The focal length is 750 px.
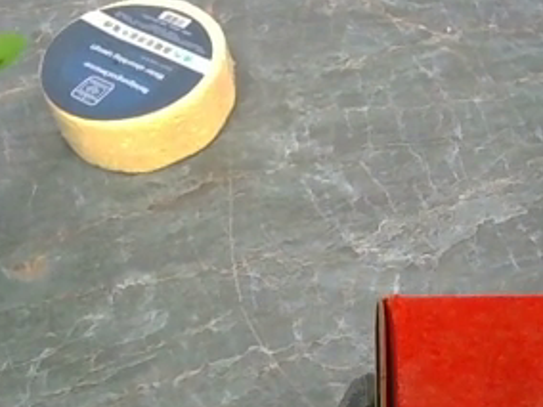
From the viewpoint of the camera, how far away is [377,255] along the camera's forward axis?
0.389m

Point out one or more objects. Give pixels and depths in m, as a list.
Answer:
- round dark-blue label (132, 46): 0.456 m

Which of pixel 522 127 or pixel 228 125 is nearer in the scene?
pixel 522 127

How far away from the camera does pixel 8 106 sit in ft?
1.630

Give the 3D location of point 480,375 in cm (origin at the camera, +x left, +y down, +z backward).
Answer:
(-2.6, 2.2, -9.1)

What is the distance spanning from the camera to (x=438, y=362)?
9.3cm

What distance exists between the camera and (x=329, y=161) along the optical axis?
0.436m

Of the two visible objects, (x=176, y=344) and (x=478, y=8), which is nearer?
(x=176, y=344)

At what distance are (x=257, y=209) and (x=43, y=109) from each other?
6.18 inches

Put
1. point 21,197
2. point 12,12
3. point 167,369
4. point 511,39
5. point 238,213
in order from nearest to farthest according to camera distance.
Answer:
point 167,369, point 238,213, point 21,197, point 511,39, point 12,12

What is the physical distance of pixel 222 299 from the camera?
38.5cm

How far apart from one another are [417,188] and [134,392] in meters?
0.183

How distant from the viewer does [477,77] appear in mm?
466

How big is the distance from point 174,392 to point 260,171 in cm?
14.0

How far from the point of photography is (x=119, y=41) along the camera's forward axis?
461mm

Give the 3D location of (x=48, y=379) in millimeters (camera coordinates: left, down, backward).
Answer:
(104, 84, -369)

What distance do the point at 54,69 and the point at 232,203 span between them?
0.403 feet

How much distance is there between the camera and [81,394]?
36.1cm
